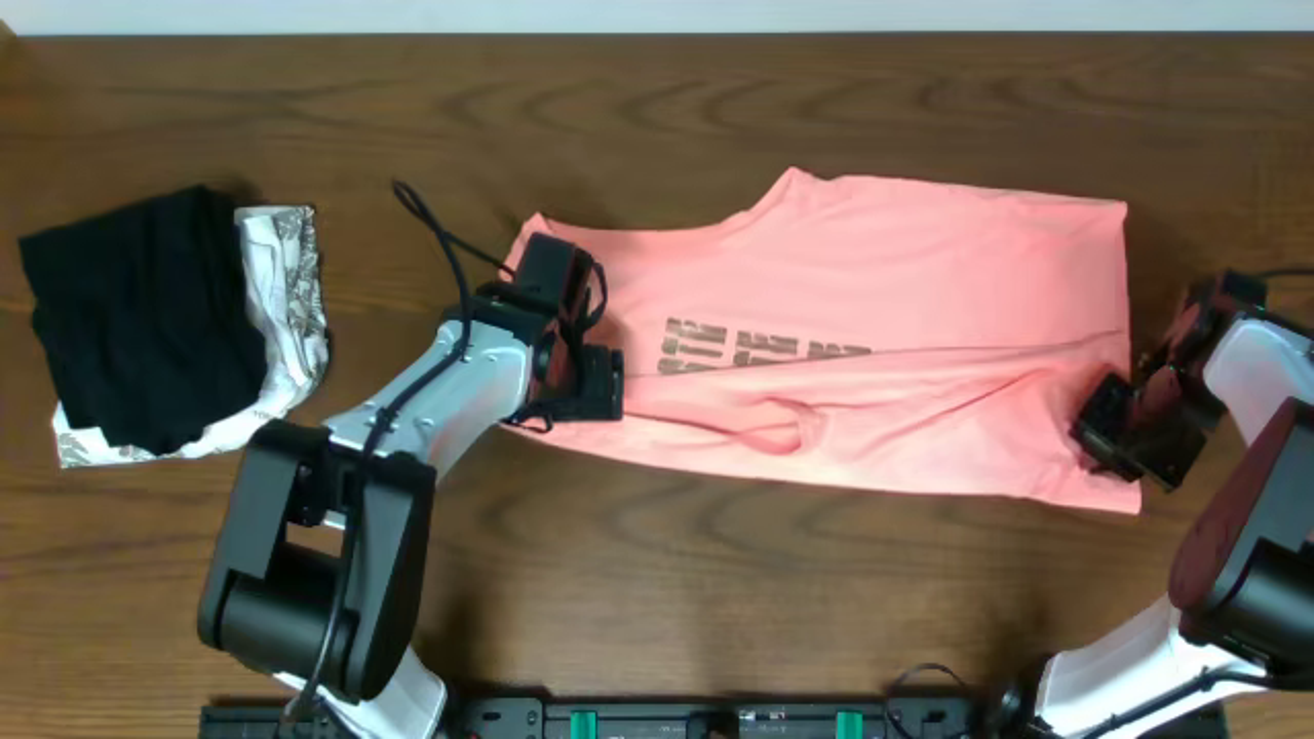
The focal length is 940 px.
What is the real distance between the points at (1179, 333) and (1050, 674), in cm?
27.2
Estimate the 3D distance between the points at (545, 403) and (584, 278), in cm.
11.3
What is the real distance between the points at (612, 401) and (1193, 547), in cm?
47.3
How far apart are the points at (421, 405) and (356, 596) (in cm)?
11.7
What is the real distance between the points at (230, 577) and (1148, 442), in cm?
70.7
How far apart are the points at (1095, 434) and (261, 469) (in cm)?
68.5
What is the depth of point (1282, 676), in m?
0.50
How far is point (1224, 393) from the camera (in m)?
0.63
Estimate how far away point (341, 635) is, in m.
0.46
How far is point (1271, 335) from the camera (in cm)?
62.2
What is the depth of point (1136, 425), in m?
0.79
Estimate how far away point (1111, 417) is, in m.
0.83
